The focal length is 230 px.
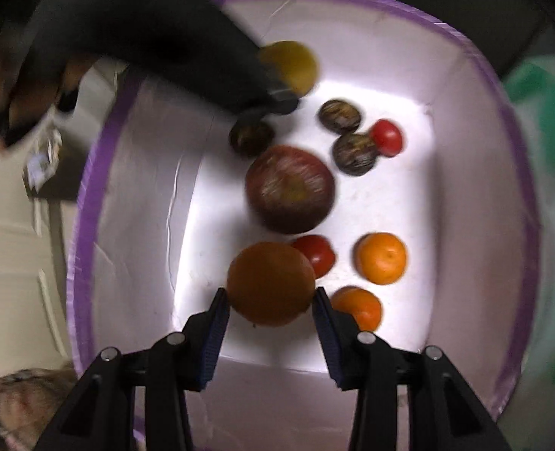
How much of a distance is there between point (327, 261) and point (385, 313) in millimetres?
84

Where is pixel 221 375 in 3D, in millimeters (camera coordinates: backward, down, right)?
(-166, 128, -47)

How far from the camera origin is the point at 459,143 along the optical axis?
17.1 centimetres

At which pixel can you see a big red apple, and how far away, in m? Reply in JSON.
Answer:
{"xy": [290, 193], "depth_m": 0.153}

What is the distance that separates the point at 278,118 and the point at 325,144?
0.171 ft

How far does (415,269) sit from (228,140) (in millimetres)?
221

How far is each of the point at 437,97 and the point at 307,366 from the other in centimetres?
31.5

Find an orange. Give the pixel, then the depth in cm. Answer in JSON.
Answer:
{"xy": [270, 283], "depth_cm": 10.2}

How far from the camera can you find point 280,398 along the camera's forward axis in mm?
145

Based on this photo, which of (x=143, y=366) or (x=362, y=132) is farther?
(x=362, y=132)

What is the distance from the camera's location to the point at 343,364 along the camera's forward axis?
0.219 ft

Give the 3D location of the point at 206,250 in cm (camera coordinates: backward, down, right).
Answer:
(-20.3, 2.2, -6.3)

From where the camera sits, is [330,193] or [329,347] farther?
[330,193]

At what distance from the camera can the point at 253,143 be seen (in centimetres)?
18.8

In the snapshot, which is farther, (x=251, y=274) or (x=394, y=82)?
(x=394, y=82)

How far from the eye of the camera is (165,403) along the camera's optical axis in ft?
0.15

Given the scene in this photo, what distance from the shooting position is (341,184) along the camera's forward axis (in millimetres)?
209

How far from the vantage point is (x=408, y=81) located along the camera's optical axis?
7.29 inches

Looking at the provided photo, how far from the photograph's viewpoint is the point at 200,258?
0.660ft
